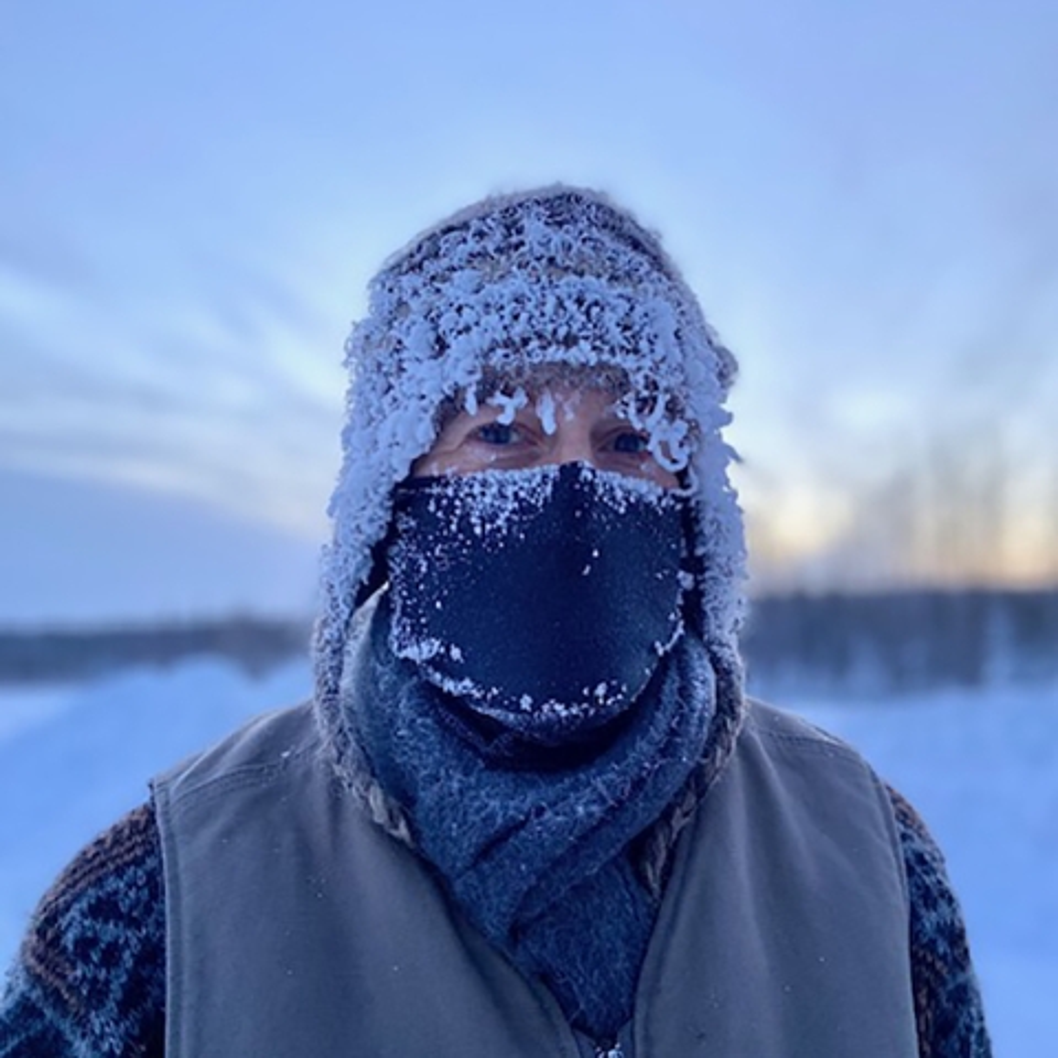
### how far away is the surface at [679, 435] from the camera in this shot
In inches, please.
36.8

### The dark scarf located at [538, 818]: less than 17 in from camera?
no

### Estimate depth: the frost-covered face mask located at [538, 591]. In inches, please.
35.2

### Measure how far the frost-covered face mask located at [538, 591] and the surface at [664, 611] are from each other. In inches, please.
3.1

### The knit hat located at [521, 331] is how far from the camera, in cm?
91.5

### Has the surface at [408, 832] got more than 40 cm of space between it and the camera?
yes

